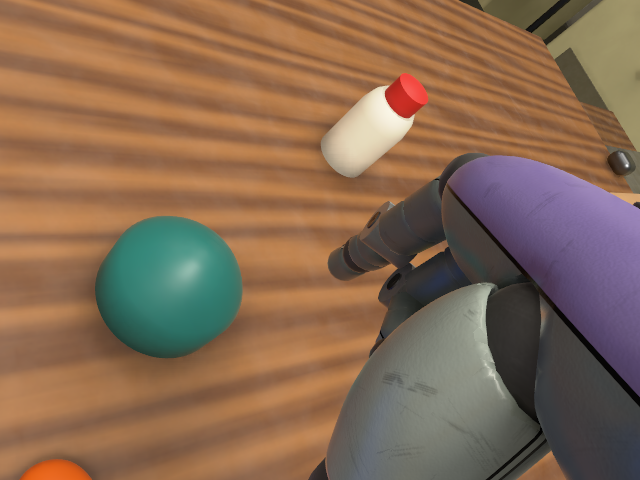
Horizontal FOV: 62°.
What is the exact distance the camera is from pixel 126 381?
44.8cm

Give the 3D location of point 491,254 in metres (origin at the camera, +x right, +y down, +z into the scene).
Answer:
(0.030, 0.003, 0.094)

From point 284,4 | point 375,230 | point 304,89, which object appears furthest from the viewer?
point 284,4

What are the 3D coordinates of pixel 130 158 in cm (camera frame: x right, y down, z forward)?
(-19.5, -8.4, 55.4)

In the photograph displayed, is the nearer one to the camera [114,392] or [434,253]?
[114,392]

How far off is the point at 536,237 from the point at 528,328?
0.016 meters

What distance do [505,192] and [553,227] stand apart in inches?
0.68

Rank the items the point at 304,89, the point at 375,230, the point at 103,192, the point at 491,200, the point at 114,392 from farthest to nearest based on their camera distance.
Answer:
1. the point at 304,89
2. the point at 103,192
3. the point at 114,392
4. the point at 375,230
5. the point at 491,200

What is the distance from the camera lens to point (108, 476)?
0.407 meters

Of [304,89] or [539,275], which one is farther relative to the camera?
[304,89]

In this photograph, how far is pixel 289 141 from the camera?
718 millimetres

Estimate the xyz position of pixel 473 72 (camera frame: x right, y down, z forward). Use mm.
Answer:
(349, -381, 1220)

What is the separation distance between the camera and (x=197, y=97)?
65.3 cm

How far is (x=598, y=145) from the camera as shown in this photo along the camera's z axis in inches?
60.01

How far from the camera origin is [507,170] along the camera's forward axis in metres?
0.108

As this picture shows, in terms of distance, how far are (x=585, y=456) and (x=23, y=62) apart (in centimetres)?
60.4

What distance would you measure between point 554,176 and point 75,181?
490mm

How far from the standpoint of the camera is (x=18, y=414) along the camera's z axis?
0.391 m

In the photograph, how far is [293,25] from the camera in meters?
0.858

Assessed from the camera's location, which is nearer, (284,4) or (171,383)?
(171,383)

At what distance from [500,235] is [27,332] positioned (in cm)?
42.4

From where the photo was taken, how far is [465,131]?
3.454ft

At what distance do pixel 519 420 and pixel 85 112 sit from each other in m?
0.563
